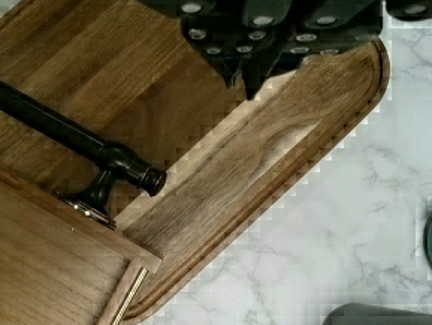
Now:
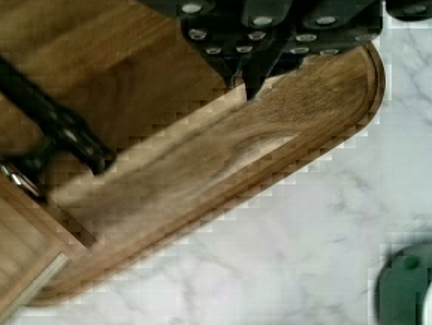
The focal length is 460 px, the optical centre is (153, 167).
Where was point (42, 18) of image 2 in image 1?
[70, 69]
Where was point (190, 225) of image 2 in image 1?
[240, 225]
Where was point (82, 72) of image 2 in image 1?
[116, 108]
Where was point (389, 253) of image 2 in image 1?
[428, 211]
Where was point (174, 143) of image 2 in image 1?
[209, 152]
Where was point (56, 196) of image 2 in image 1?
[119, 223]
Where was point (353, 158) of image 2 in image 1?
[375, 131]
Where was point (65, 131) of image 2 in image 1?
[115, 161]
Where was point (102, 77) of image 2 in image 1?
[134, 108]
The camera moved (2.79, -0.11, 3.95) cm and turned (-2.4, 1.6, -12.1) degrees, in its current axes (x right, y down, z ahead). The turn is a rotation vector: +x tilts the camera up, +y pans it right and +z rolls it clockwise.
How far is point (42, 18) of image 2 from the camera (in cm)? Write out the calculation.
Same point in image 1: (70, 69)
Lens distortion: small
Without the rotation = (70, 69) rotated by (2.4, -1.6, 12.1) degrees = (81, 31)
Parallax in x = 81 − 42 = 39 px
Pixels from centre = 81 − 153 = -72 px
Depth = (focal length × move right − pixels from centre × move ahead) ÷ parallax = (460 × 2.79 − (-72) × 3.95) ÷ 39 = (1283.4 − (-284.4)) ÷ 39 = 1567.8 ÷ 39 = 40.2 cm
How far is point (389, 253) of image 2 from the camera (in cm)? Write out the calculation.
Same point in image 1: (428, 211)
Lens distortion: small
Without the rotation = (428, 211) rotated by (2.4, -1.6, 12.1) degrees = (397, 245)
Parallax in x = 397 − 389 = 8 px, too small to triangulate
Estimated depth ≈ 41.3 cm
